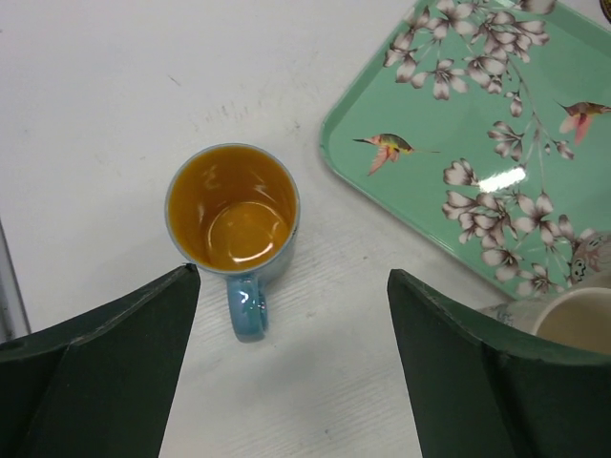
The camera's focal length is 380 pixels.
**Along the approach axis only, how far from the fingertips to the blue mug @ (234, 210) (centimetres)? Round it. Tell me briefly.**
The axial distance from the jaws to the blue mug @ (234, 210) is 15 cm.

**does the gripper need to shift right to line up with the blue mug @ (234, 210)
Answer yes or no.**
no

